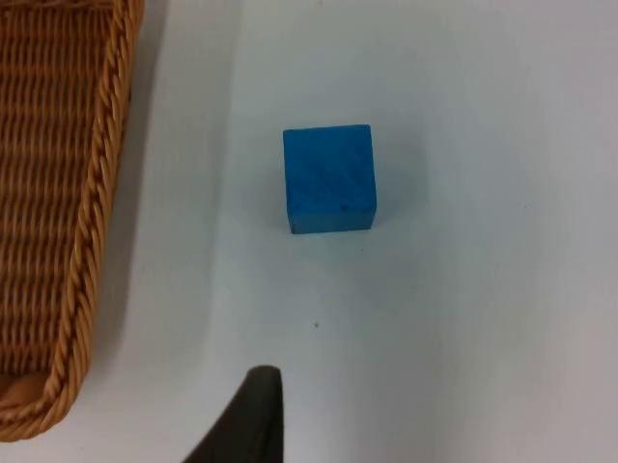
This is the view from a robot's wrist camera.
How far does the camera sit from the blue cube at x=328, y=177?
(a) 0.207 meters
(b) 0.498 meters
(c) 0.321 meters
(c)

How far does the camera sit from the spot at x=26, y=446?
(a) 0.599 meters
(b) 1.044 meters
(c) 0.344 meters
(c)

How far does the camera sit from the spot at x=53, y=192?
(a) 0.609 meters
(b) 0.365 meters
(b)

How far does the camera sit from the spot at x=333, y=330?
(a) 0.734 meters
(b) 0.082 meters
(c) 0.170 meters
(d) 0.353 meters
(d)

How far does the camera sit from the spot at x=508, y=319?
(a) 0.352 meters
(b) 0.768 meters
(a)

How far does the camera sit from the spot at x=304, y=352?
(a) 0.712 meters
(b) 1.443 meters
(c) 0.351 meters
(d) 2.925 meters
(c)

